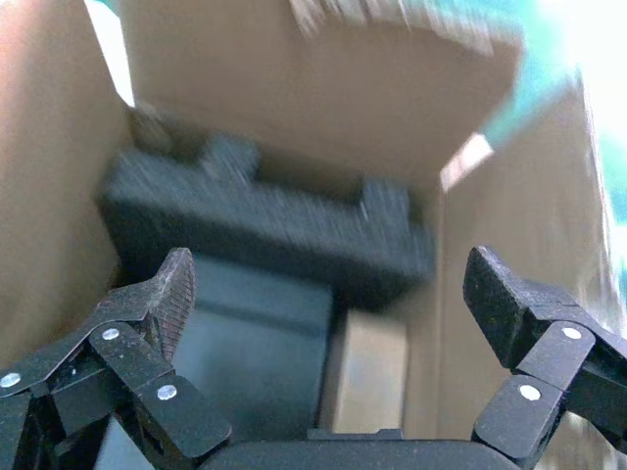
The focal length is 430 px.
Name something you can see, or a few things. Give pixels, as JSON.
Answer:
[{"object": "foam", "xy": [268, 220]}]

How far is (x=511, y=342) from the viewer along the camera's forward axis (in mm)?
118

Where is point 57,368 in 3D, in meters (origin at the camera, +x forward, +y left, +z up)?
(0.089, 0.054, -0.028)

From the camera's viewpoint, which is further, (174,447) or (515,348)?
(515,348)

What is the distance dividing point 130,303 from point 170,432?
4.9cm

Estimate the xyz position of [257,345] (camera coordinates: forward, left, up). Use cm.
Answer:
(37.0, 4.9, -9.6)

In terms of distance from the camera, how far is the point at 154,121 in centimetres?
35.2

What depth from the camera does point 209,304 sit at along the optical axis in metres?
0.374

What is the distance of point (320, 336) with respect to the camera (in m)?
0.381

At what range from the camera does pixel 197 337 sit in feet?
1.200

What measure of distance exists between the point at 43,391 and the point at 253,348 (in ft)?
0.957

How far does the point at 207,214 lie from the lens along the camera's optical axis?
0.323 meters

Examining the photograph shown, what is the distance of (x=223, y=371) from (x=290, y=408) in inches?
2.53

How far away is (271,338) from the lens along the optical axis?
0.374m

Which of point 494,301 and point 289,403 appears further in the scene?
point 289,403

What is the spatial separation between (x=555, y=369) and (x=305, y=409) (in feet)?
0.989

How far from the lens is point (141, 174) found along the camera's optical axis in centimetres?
32.2

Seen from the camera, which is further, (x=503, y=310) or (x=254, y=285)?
(x=254, y=285)
